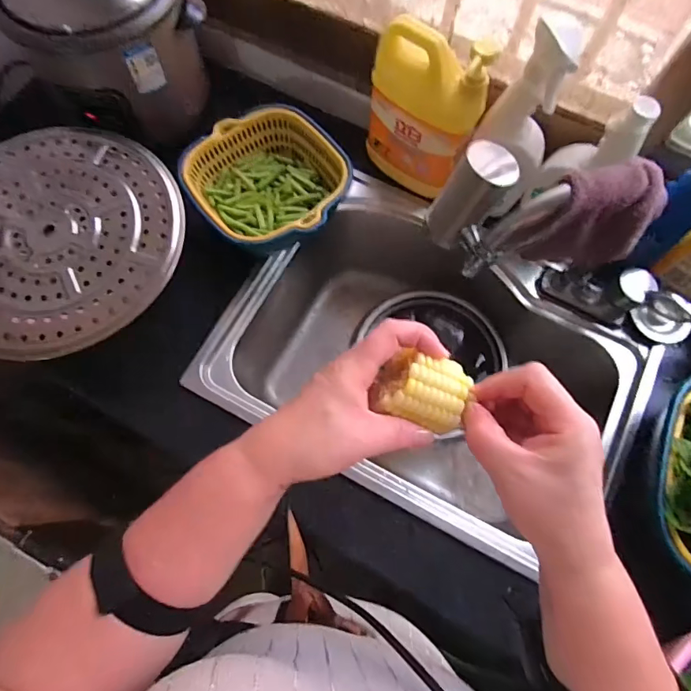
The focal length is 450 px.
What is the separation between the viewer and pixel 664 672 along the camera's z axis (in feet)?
0.87

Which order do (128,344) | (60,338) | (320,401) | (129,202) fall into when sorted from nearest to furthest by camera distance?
(320,401)
(60,338)
(129,202)
(128,344)

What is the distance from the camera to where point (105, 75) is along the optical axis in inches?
24.27

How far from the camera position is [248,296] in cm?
65.7

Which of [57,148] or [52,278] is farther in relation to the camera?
[57,148]

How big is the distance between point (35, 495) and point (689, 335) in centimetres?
94.4

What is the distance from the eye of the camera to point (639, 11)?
0.46 meters

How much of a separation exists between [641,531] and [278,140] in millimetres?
744

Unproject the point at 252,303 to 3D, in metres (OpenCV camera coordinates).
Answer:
(-0.137, -0.062, 0.660)

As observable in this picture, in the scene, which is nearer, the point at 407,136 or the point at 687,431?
the point at 687,431

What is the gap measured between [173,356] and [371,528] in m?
0.47

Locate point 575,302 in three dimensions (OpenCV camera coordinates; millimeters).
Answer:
(326, -61, 639)

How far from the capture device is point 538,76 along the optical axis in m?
0.50

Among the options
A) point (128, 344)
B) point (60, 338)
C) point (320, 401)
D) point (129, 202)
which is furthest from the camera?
point (128, 344)

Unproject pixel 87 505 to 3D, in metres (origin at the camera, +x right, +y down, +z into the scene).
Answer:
(-0.389, 0.240, 0.669)

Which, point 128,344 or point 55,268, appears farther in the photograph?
point 128,344

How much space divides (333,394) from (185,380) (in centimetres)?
39.5

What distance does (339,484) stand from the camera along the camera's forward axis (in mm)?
576

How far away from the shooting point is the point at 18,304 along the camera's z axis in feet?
1.72

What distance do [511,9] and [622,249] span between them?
12.12 inches

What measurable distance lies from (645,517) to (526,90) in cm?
55.7

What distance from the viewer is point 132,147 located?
0.60 meters

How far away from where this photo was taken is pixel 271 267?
0.67 m
